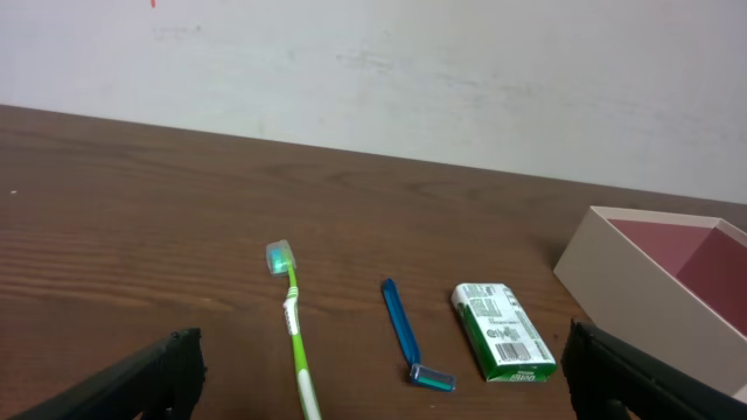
1. Say whether the arm needs to shift left or right to align with the green packet.
Right.
2. Say whether the arm needs to shift left or right to align with the green toothbrush.
Left.
3. How far away along the pointing direction is the green toothbrush from the gripper fingertips? No need to be exact.
219 mm.
4. In the image seen by the wrist camera, must the arm shift upward or downward to aim at the green packet?
Down.
